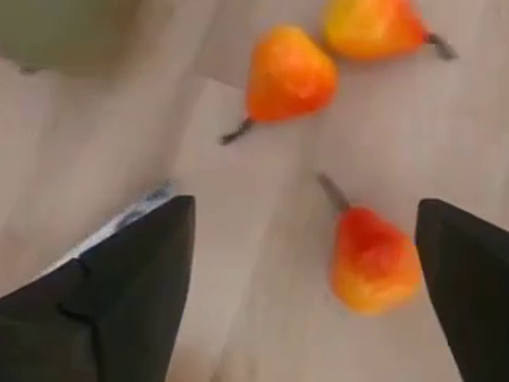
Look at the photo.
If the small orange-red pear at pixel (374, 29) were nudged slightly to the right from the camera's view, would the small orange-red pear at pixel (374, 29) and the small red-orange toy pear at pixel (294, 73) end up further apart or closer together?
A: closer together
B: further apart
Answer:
B
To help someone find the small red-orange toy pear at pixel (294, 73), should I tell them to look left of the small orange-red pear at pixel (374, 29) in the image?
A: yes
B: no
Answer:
A
